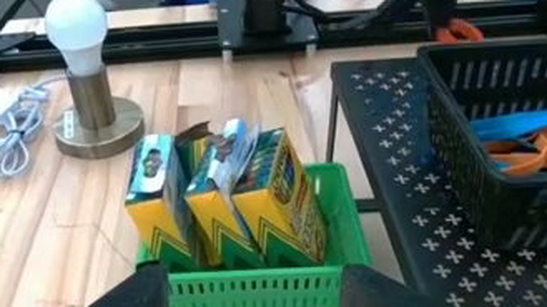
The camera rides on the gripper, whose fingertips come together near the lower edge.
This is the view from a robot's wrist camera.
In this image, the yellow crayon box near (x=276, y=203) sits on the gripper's right.
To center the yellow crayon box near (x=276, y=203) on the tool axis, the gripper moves 33 mm to the right and 67 mm down.
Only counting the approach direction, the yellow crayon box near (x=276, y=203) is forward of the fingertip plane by 232 mm.
